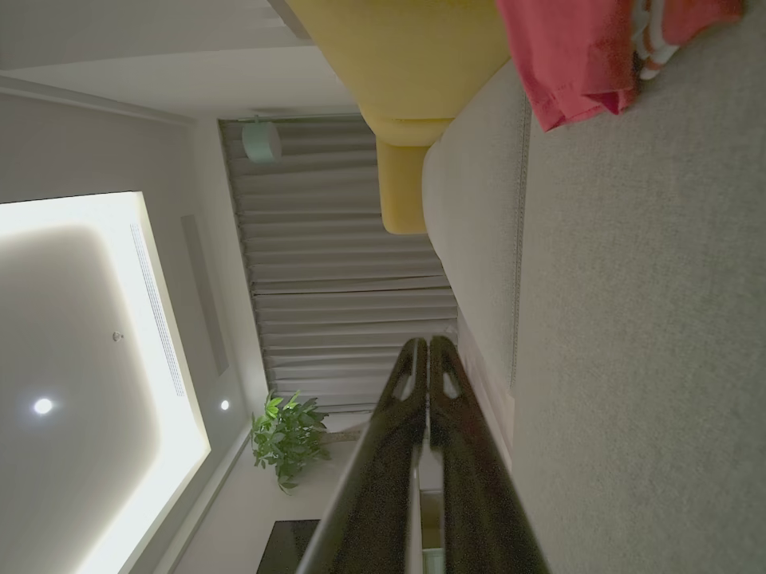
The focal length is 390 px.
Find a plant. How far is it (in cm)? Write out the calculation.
Pixel: (290, 429)
Edges: (255, 463), (317, 411)
Apparent size = √((317 − 255)² + (463 − 411)²) = 81 px
Physical size ≈ 70.0 cm
Depth = focal length × physical size ÷ apparent size = 390 × 70.0 ÷ 81 = 337.0 cm
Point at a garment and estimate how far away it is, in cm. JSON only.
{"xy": [567, 49], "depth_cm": 18.8}
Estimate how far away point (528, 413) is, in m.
0.382
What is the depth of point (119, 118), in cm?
251.8
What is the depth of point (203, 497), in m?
3.247
